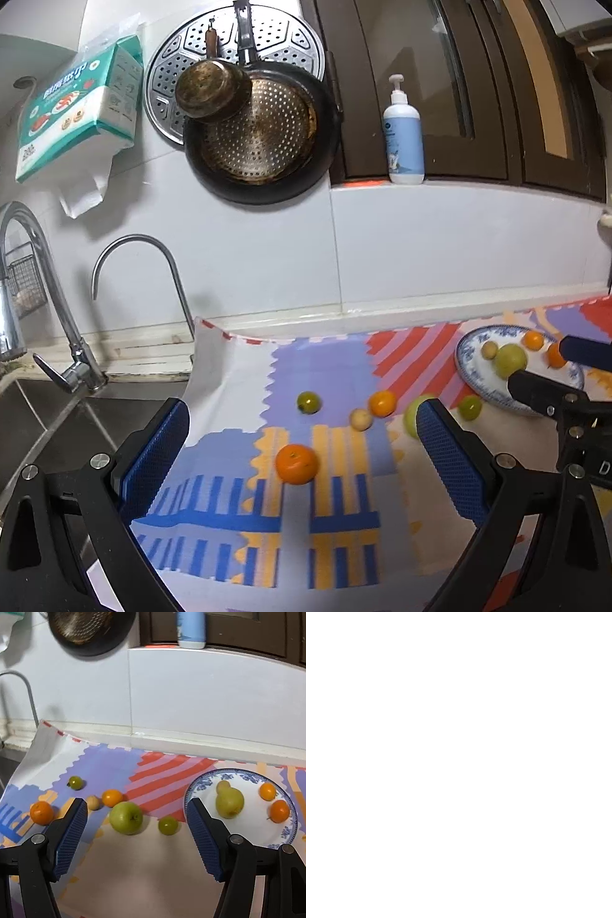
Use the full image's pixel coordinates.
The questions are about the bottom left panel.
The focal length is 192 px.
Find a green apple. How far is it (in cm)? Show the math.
Pixel: (126, 817)
Edge pixels: (109, 812), (142, 823)
Size in the image = √((142 - 109)² + (823 - 812)²) = 35 px
Real size ≈ 5.0 cm
Depth = focal length × real size / size in the image = 192 × 5.0 / 35 = 27.4 cm
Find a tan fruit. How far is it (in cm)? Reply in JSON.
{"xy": [94, 802], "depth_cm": 30.5}
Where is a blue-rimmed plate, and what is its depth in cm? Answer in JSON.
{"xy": [288, 825], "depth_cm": 22.7}
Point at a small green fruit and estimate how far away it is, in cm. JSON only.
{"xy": [167, 825], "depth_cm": 25.5}
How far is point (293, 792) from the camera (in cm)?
30.3
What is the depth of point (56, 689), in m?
0.478
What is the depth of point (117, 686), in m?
0.422
